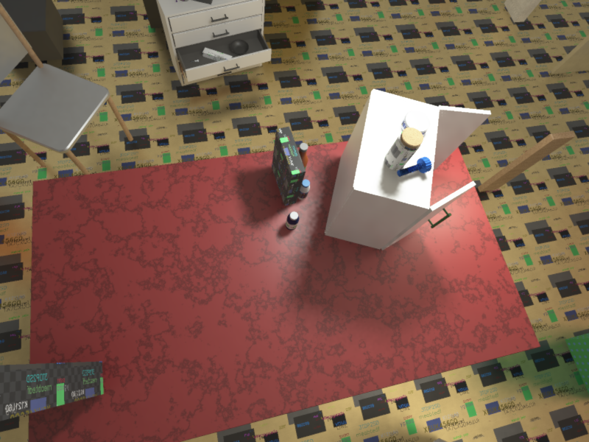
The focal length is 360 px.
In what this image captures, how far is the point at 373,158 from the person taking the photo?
111.6 cm

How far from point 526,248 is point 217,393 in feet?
7.326

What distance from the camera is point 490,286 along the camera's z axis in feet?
4.869

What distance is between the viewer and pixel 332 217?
1.363 metres

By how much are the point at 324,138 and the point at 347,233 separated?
51.94 inches

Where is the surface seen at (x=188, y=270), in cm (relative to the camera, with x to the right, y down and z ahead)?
(-39.7, 18.7, 136.3)

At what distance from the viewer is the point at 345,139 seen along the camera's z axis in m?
2.582

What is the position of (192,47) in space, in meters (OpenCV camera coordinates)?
(-0.662, -1.125, 2.354)

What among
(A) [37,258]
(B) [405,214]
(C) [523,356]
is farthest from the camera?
(C) [523,356]

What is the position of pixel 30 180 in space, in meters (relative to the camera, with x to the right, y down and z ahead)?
(-1.608, -0.249, 2.210)

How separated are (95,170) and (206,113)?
80.9 cm

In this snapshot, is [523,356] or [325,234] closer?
[325,234]

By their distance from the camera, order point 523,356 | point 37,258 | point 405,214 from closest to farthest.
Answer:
point 405,214 → point 37,258 → point 523,356

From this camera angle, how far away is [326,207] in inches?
59.88

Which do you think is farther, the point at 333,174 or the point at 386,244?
the point at 333,174

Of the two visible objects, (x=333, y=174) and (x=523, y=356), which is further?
(x=523, y=356)

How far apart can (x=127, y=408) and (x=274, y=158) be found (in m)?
1.018

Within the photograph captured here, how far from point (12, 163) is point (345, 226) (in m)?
2.149

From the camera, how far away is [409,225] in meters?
1.221

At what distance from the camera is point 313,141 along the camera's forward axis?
100.22 inches

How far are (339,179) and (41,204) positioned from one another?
1.151 m

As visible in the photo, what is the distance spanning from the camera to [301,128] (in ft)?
8.432

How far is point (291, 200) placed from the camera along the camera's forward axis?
1466 mm
